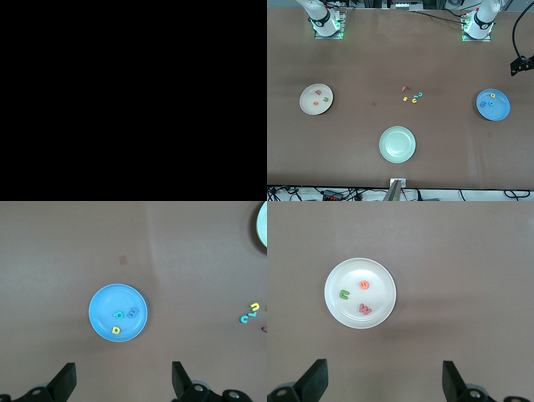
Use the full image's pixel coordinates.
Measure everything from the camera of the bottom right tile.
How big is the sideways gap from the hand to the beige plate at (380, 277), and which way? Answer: 0.040 m to the left
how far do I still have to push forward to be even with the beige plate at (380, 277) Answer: approximately 0.398 m
